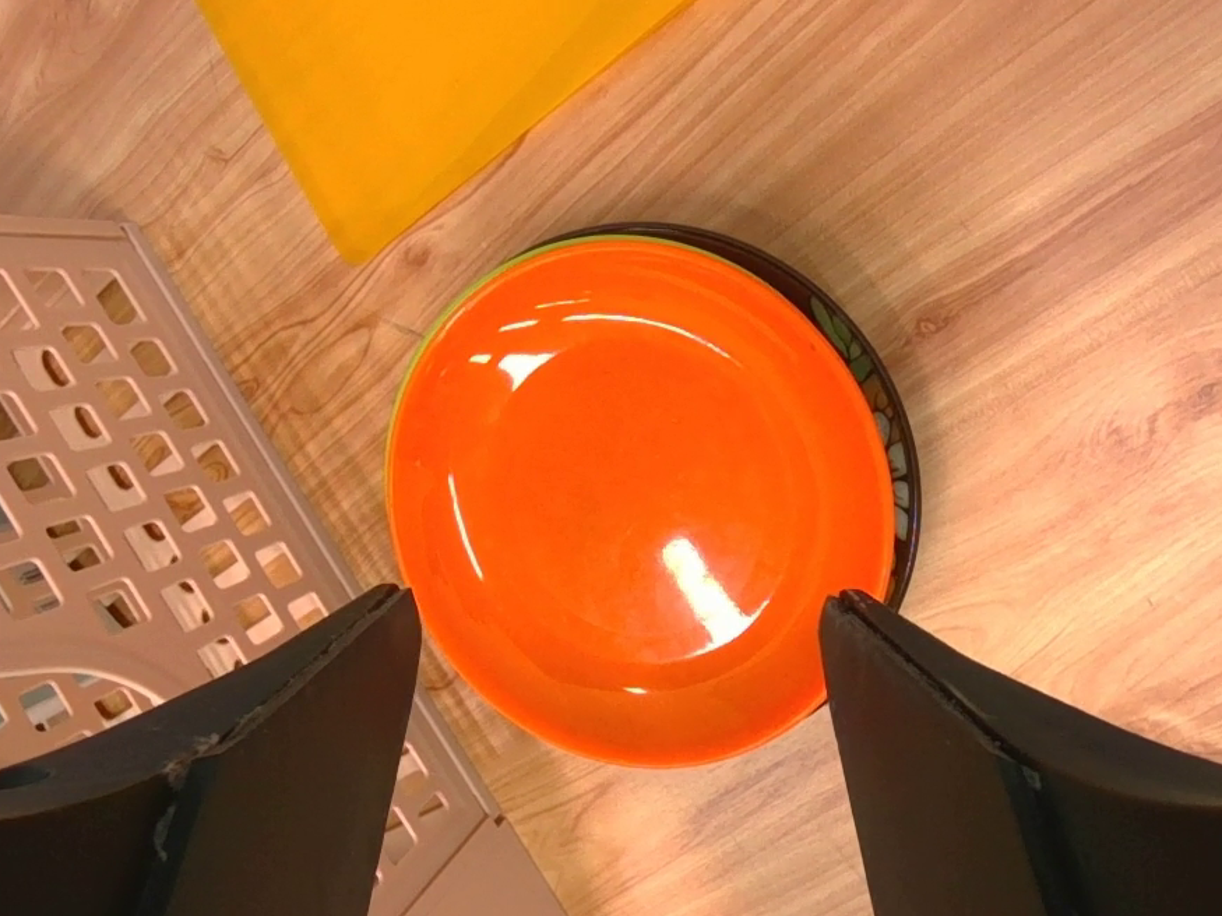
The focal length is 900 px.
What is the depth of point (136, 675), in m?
0.241
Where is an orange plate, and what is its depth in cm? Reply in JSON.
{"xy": [636, 462], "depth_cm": 26.1}
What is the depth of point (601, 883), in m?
0.324
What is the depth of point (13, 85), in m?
0.328
